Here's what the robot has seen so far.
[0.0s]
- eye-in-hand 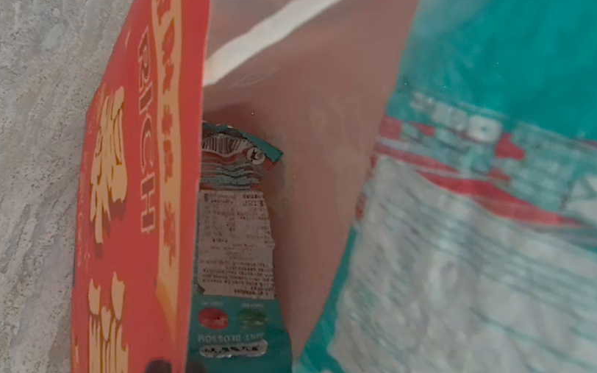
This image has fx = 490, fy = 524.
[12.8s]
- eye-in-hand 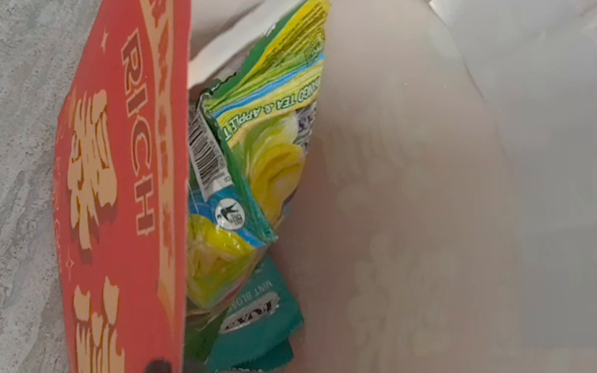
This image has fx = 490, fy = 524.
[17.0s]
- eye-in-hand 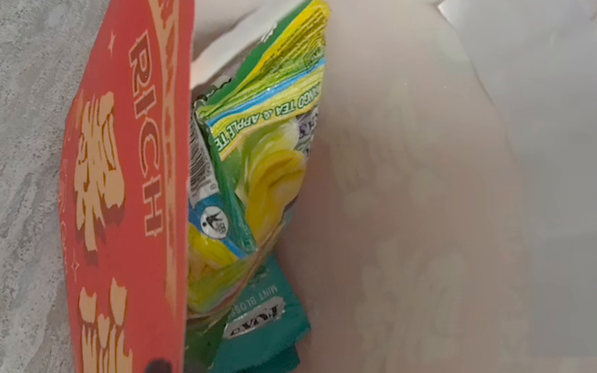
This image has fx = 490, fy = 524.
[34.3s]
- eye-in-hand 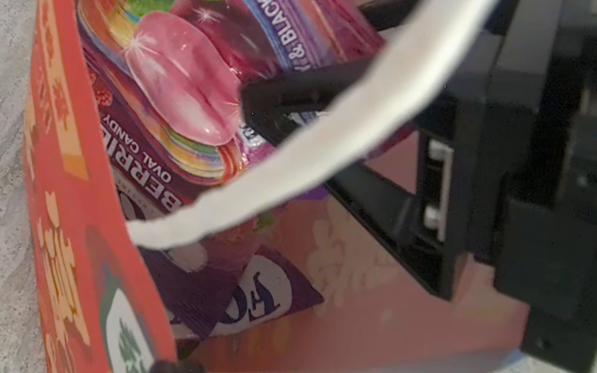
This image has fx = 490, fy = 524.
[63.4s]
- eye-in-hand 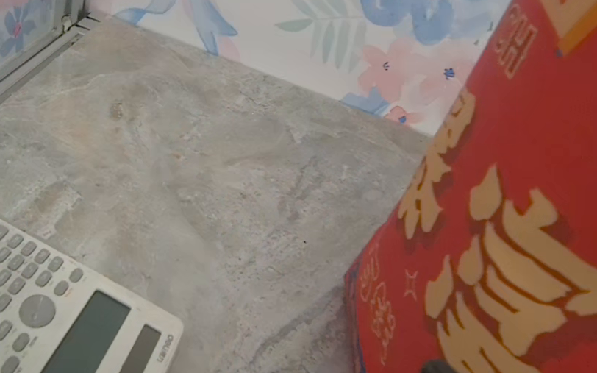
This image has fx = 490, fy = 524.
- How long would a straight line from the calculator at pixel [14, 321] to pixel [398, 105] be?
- approximately 19.4 inches
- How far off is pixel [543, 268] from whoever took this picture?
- approximately 7.0 inches
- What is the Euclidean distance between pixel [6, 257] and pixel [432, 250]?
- approximately 8.6 inches
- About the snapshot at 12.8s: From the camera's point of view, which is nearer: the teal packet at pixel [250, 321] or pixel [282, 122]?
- pixel [282, 122]
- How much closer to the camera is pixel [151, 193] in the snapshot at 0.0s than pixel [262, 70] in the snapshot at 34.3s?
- 2.5 inches
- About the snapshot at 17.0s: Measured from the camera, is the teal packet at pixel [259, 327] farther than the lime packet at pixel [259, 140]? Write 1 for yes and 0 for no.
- 1
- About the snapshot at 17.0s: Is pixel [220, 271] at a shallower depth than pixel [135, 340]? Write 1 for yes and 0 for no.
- 0
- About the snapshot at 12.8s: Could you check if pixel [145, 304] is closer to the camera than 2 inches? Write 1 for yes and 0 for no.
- 0
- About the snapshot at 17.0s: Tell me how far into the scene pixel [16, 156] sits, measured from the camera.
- approximately 12.2 inches
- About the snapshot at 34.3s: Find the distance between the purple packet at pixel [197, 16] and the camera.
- approximately 6.3 inches
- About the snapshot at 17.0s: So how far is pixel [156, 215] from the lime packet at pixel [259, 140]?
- approximately 4.7 inches
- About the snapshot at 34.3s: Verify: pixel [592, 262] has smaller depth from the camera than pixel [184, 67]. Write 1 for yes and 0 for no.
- 1
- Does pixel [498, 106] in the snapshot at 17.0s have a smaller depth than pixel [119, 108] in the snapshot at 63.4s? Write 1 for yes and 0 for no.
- 1
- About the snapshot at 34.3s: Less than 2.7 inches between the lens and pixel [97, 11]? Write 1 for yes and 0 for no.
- 0
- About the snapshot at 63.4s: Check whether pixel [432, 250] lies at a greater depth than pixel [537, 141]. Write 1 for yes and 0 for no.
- 1
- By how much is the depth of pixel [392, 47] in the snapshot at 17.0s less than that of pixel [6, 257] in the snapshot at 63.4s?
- 1.4 inches
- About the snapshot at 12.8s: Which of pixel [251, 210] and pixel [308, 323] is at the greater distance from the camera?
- pixel [308, 323]
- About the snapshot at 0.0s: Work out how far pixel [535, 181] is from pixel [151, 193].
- approximately 2.6 inches
